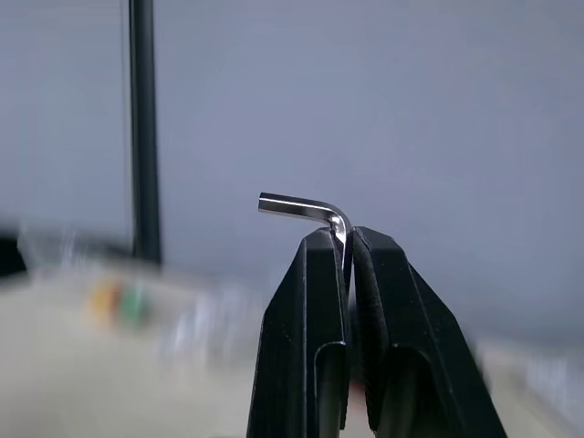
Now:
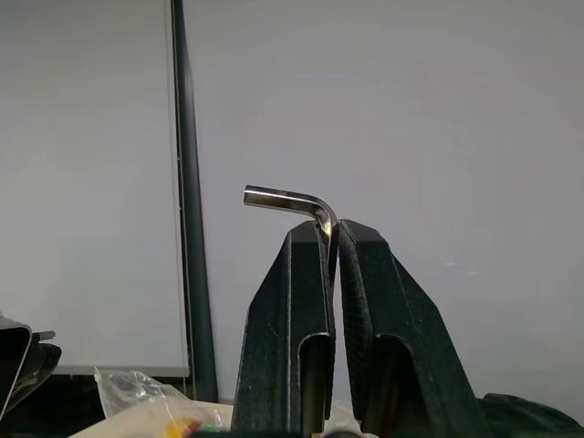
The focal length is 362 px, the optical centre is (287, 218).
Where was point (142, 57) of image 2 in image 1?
out of view
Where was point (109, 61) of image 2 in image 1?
out of view
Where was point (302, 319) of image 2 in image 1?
on the gripper
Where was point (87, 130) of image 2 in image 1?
out of view
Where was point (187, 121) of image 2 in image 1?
out of view
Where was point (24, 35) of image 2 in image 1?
out of view
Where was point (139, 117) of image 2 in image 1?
out of view
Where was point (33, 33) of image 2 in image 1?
out of view
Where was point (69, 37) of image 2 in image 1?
out of view
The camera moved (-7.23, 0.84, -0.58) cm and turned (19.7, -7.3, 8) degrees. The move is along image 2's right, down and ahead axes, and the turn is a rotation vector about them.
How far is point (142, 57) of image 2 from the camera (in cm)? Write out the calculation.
In image 1: out of view, so can't triangulate
Depth ~ 82.0 cm
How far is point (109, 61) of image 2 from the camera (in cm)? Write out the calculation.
In image 1: out of view, so can't triangulate
Depth ~ 82.9 cm
